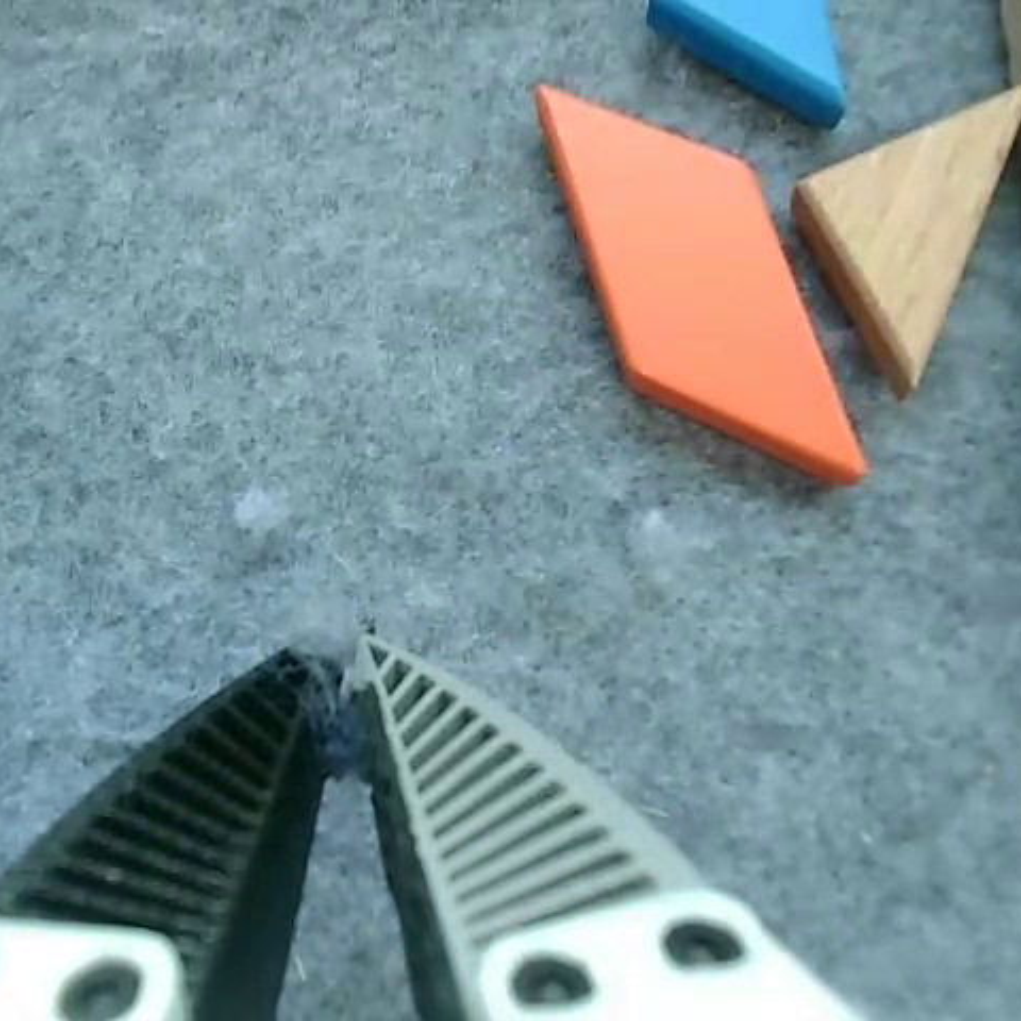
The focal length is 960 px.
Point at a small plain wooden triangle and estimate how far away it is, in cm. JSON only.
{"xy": [890, 218], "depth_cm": 13.5}
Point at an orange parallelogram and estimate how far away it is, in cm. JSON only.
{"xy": [696, 288], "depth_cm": 13.9}
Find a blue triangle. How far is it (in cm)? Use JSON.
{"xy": [773, 43], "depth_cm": 14.4}
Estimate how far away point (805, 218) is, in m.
0.141
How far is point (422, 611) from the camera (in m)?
0.148
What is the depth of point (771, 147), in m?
0.150
